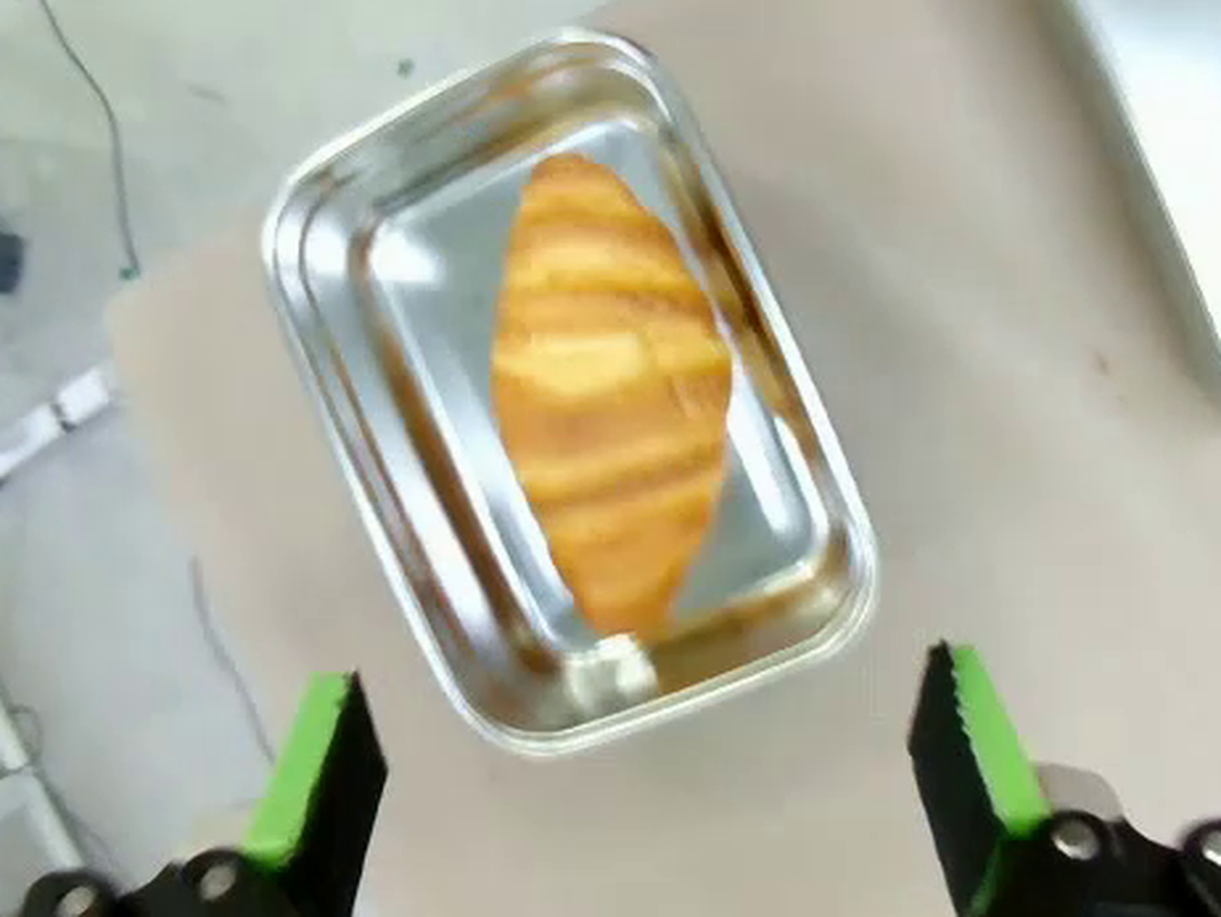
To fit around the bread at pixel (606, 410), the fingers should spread 3 inches.
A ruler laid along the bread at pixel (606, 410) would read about 5 inches.
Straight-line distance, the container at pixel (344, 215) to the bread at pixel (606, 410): 4 inches.
